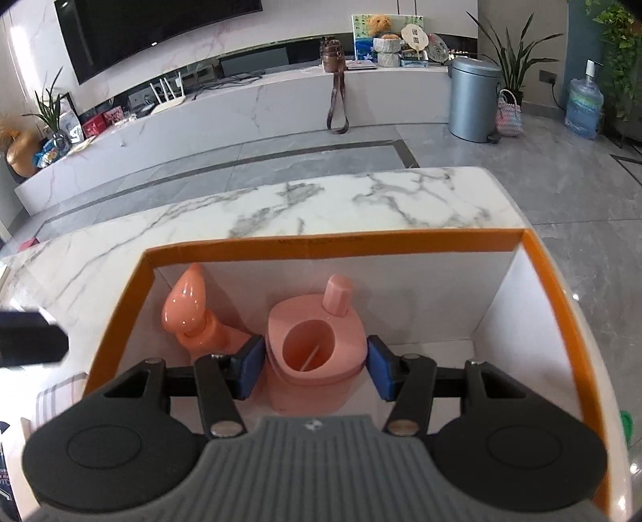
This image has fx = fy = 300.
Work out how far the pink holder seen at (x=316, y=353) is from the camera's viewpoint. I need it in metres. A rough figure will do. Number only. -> 0.14
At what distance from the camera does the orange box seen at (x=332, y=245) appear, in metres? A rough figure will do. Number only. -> 0.15
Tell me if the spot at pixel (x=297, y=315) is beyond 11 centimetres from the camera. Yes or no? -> Yes.
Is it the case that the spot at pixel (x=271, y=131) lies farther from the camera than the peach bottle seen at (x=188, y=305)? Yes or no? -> Yes.
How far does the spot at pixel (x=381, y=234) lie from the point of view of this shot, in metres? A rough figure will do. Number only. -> 0.14
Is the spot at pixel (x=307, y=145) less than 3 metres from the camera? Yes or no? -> Yes.
